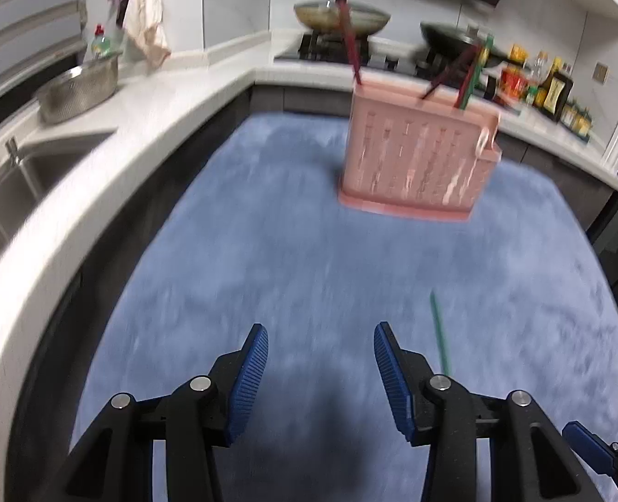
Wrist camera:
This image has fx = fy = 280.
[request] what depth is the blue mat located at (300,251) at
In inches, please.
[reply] Along the camera's viewing axis, the blue mat located at (300,251) is 11.5 in out.
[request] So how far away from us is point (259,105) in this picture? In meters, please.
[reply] The z-distance from the camera to point (259,105) is 0.682 m.
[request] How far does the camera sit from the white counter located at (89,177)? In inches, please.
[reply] The z-distance from the camera to the white counter located at (89,177) is 10.6 in.
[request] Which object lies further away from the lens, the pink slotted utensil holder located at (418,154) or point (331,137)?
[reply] Of the pink slotted utensil holder located at (418,154) and point (331,137), the one farther from the camera is point (331,137).
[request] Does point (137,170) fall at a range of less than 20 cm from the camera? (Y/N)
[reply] N.
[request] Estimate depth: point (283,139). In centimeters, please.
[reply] The distance between the lens and point (283,139) is 44.1 cm.
